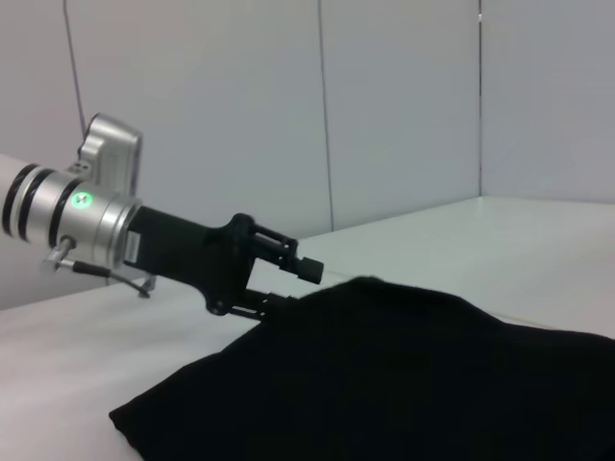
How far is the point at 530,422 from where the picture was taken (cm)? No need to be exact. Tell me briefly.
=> The range from the camera to the point at 530,422 is 36 centimeters.
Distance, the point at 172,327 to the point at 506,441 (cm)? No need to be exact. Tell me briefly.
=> The estimated distance from the point at 506,441 to the point at 172,327 is 37 centimeters.
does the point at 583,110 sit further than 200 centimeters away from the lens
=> nope
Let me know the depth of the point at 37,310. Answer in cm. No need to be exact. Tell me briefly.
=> In camera coordinates, the point at 37,310 has a depth of 70 centimeters.
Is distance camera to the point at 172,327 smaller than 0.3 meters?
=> nope
